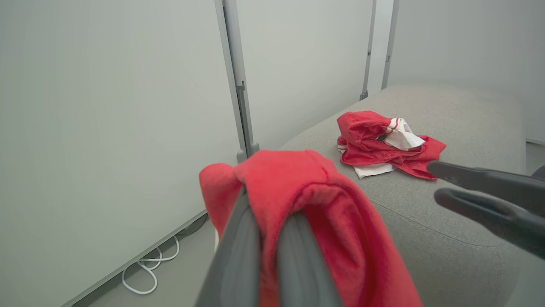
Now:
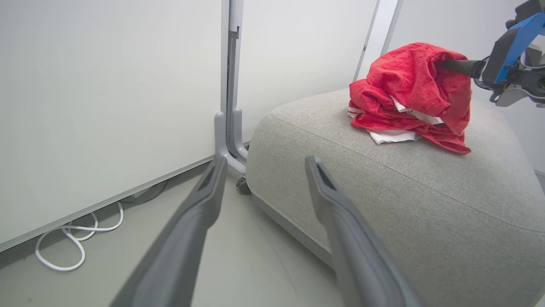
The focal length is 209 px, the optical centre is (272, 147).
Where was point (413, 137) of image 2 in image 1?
[390, 168]
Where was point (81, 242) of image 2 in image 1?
[152, 271]
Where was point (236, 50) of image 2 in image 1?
[244, 98]
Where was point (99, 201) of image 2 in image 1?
[160, 238]
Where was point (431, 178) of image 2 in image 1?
[401, 206]
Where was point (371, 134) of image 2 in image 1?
[355, 169]
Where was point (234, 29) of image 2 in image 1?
[240, 83]
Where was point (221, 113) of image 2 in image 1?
[242, 151]
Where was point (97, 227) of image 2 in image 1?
[161, 257]
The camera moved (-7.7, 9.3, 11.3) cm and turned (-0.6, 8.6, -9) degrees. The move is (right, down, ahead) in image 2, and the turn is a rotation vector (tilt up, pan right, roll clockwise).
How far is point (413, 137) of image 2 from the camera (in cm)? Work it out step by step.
In image 1: (390, 168)
Lens distortion: small
Without the rotation = (390, 168) rotated by (0.6, -8.6, 9) degrees = (347, 179)
Shift in x = 347 - 413 = -66 px
Pixels from centre = 347 - 272 = 75 px
Depth = (focal length · move right - pixels from centre · move ahead) / shift = (209 · (-7.7) - 75 · 11.3) / (-66) = (-1609.3 - 847.5) / (-66) = -2456.8 / (-66) = 37.2 cm
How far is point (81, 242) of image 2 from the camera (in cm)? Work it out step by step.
In image 1: (152, 271)
Lens distortion: too large to triangulate
Estimated depth ≈ 50.5 cm
